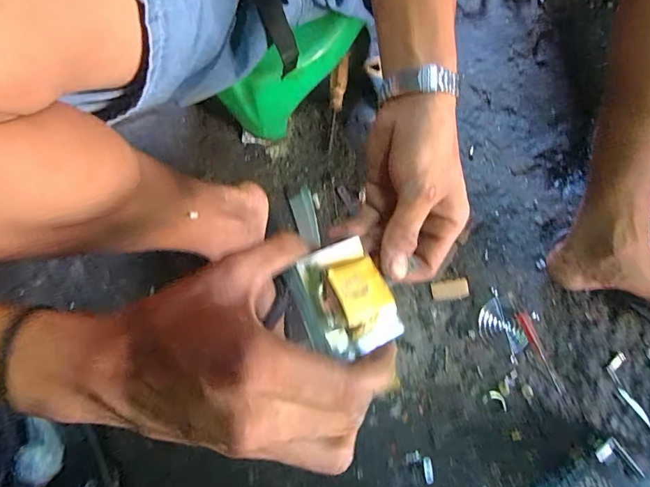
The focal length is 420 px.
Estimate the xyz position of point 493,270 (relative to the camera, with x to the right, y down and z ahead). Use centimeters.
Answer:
(24.7, 3.9, 58.4)

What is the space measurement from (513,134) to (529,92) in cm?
7.5

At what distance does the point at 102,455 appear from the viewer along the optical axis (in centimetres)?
59.7

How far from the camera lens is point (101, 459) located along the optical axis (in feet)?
1.956

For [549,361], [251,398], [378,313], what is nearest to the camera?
[251,398]

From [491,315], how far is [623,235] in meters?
0.200

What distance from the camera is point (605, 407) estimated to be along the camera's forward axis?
1.815 feet

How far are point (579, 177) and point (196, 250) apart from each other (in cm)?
54.9

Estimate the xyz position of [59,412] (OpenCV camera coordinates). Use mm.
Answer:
(-124, 79, 223)

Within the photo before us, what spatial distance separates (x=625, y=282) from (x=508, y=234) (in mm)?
160

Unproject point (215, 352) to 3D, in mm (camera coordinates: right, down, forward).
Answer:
(-48, 48, 199)

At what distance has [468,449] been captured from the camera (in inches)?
22.20

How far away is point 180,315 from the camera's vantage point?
21.8cm

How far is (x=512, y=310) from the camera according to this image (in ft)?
1.883

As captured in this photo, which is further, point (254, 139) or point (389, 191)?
point (254, 139)

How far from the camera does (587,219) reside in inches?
19.38

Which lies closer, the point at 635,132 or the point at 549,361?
the point at 635,132

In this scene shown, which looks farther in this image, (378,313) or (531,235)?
(531,235)

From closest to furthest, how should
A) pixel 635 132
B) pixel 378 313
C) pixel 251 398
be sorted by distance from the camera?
pixel 251 398 → pixel 378 313 → pixel 635 132

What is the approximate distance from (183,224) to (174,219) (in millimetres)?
17

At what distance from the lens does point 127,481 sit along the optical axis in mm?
597

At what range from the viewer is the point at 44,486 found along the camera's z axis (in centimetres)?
57.9

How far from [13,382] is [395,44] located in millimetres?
295
